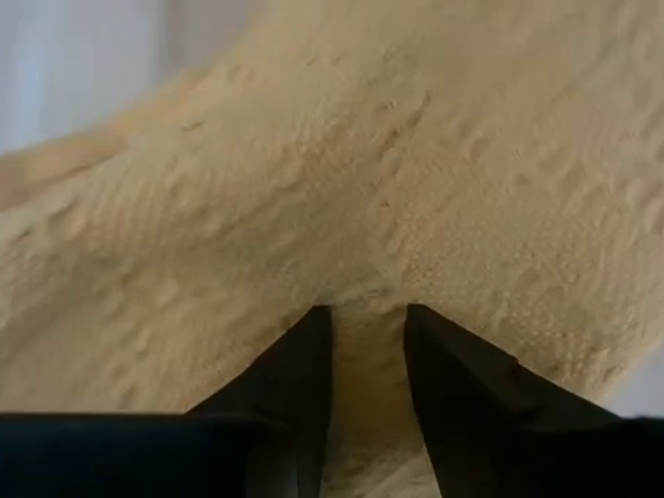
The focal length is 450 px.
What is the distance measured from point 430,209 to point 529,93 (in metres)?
0.04

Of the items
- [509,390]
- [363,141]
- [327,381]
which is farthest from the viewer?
[363,141]

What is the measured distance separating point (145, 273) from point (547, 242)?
0.11m

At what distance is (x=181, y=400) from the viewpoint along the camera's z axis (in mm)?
109

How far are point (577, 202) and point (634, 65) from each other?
4.4 centimetres

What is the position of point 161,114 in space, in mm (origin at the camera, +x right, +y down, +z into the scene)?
(-48, -38, 123)

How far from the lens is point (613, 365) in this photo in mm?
118

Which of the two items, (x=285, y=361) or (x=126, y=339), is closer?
(x=285, y=361)

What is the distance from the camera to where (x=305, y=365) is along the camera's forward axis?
0.238ft

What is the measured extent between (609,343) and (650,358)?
12mm

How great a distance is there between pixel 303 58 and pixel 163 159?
0.05 metres

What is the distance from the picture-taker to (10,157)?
0.391 feet

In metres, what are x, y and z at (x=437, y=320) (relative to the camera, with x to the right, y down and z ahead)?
(0.022, 0.015, 0.094)

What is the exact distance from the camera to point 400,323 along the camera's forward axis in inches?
4.48

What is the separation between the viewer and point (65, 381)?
111mm

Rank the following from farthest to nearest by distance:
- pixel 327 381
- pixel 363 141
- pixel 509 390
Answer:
pixel 363 141 > pixel 327 381 > pixel 509 390

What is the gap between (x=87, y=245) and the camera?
113mm

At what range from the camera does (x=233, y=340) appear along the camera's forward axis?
0.11 m

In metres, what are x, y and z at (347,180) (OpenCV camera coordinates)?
(0.004, -0.018, 0.118)

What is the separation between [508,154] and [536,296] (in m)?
0.04

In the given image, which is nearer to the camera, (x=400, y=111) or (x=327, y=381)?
(x=327, y=381)

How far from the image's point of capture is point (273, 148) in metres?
0.12
